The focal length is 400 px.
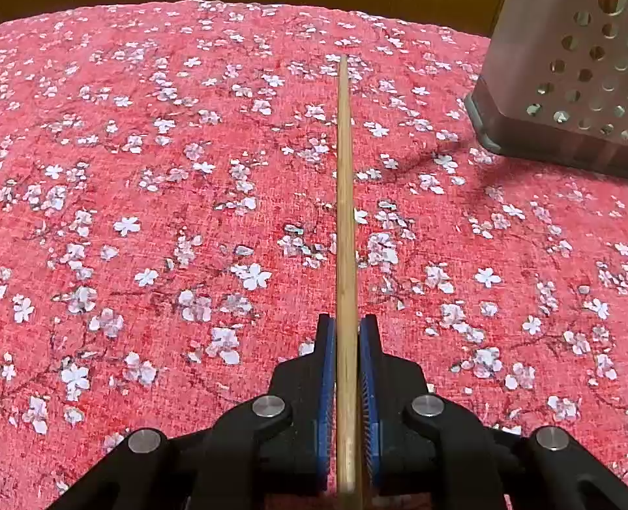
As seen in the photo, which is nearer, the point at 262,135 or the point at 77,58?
the point at 262,135

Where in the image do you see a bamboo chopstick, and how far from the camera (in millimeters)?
(345,209), 150 millimeters

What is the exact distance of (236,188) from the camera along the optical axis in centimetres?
16.7

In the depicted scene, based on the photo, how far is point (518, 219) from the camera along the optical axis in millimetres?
171

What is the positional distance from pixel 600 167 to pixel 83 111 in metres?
0.31

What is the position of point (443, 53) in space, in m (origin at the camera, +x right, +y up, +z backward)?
(0.095, 0.149, -0.262)

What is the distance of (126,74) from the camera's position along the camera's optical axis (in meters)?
0.21

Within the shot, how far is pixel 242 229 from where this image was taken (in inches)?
6.09

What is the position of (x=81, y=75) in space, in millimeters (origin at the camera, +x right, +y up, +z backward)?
(-156, 113, -213)

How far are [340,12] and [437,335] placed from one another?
0.902ft

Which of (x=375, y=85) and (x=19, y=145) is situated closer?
(x=19, y=145)

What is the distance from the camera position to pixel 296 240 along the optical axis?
0.506 ft

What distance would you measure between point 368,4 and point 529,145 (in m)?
1.20

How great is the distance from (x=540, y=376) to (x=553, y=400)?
11 millimetres

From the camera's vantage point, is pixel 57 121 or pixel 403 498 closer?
pixel 403 498

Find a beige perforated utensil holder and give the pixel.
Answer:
[604,51]

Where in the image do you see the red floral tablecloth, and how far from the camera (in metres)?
(87, 195), 0.158 metres

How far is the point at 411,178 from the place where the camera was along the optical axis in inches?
7.09

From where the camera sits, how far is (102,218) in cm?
15.1

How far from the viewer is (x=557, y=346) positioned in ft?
0.44
